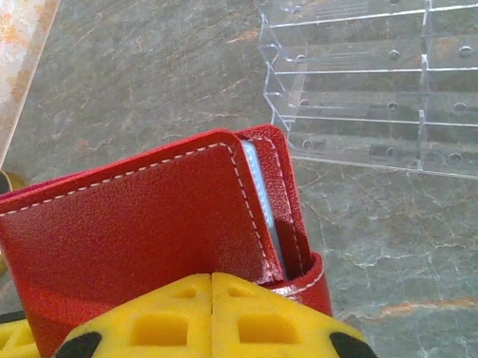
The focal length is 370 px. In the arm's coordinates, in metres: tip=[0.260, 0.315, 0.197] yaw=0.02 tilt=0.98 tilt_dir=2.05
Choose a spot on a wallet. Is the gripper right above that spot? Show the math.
Wallet: pixel (93, 238)
Spot straight below the gripper: (373, 298)
Gap right in the image ≈ -0.019 m
Gap up in the image ≈ 0.012 m
Image right, in the arm's axes = (cos(yaw), sin(yaw)) = (cos(0.02), sin(0.02)) = (1.000, 0.020)
Image up, in the arm's axes = (-sin(yaw), cos(yaw)) = (-0.020, 1.000)
Move = gap right * image right + gap up * image up = -0.019 * (1.000, 0.020) + 0.012 * (-0.020, 1.000) = (-0.019, 0.012) m
Goal = tip + move = (0.260, 0.315) + (-0.019, 0.012) = (0.241, 0.327) m
Length of the move = sqrt((-0.019)^2 + 0.012^2) = 0.022 m
Lined up (within 0.02 m)? 0.022 >= 0.02, so no
